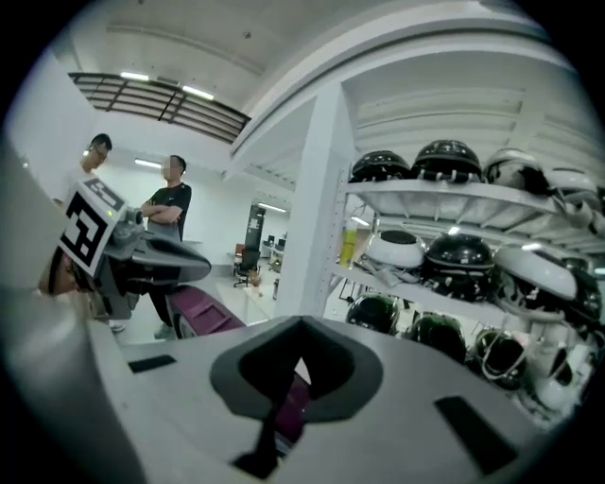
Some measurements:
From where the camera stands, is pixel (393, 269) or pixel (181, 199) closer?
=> Pixel (393, 269)
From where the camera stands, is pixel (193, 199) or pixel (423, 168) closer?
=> Pixel (423, 168)
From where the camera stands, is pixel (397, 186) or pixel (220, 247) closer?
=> Pixel (397, 186)
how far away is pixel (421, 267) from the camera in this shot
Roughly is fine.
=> Around 0.52 m
